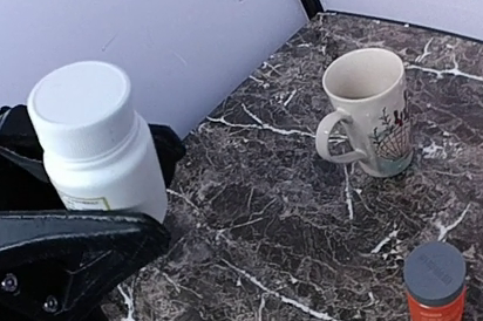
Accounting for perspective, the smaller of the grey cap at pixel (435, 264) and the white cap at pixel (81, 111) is the white cap.
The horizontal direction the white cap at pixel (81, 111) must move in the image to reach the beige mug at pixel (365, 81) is right.
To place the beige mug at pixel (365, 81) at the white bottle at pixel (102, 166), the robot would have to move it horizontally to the left in the image.
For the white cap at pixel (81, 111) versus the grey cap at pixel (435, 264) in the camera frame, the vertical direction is up.
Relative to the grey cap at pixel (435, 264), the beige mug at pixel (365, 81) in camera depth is farther.
